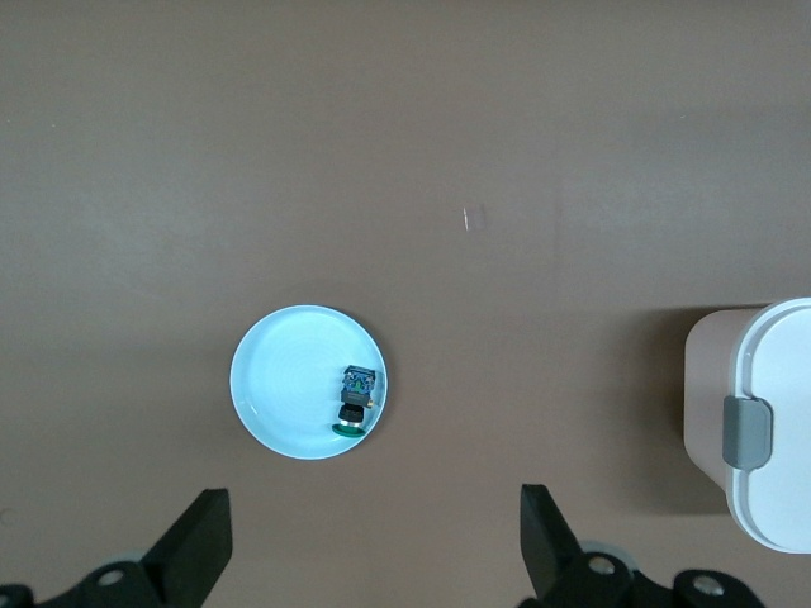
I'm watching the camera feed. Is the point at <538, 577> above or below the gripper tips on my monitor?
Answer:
below
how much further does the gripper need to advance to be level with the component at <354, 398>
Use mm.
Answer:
394
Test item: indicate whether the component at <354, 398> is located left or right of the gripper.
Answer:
left
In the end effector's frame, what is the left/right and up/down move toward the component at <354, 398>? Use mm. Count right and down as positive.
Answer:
-54, 75
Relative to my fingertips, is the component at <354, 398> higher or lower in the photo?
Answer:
higher
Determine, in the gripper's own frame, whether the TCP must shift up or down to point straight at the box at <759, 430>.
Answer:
down
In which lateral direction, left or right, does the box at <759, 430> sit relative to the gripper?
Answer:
right
